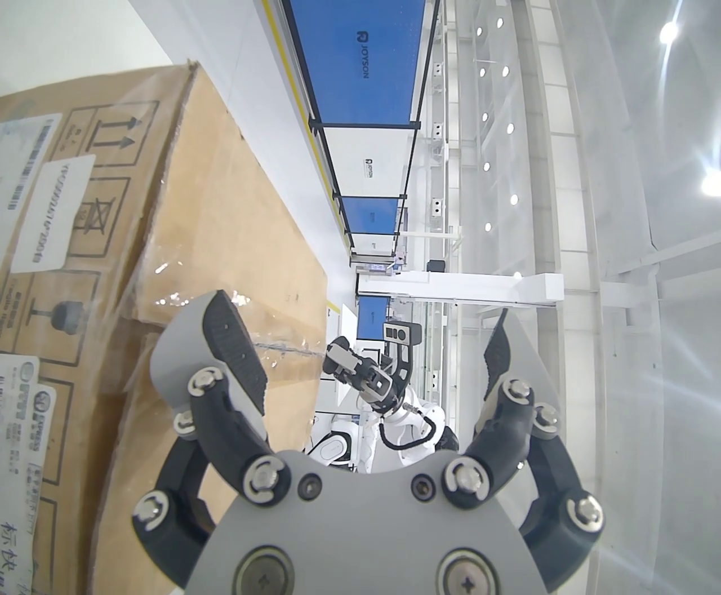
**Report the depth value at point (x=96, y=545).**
About 7.5 cm from the camera.

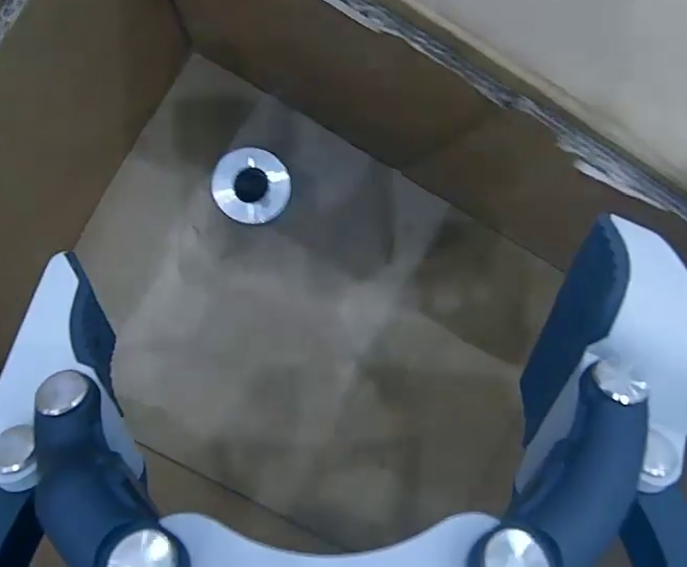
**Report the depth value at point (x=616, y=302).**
About 8.3 cm from the camera.

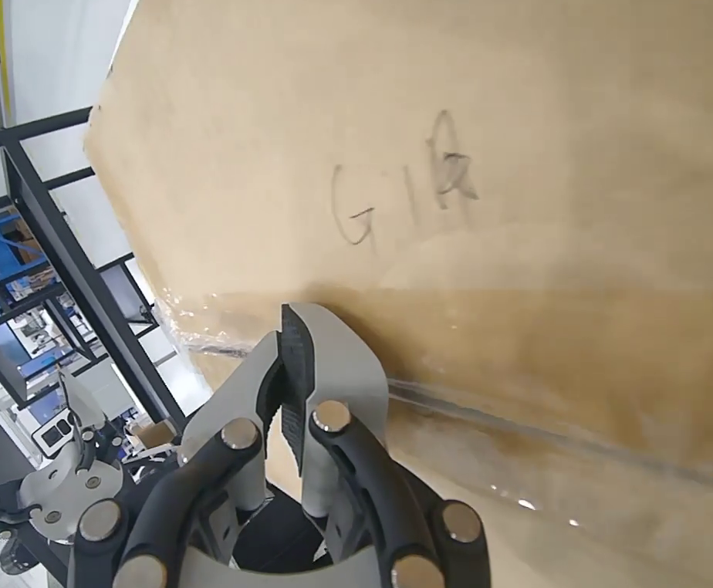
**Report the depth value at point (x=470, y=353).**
About 8.8 cm from the camera.

